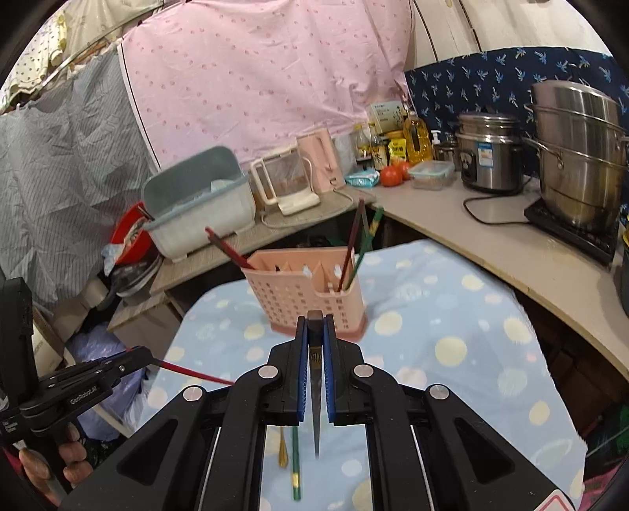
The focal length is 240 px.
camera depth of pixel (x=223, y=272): 78 centimeters
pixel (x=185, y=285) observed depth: 80 centimeters
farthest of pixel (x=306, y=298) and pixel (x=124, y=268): pixel (x=124, y=268)
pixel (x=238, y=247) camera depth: 71 centimeters
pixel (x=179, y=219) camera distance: 68 centimeters
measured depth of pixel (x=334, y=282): 40 centimeters
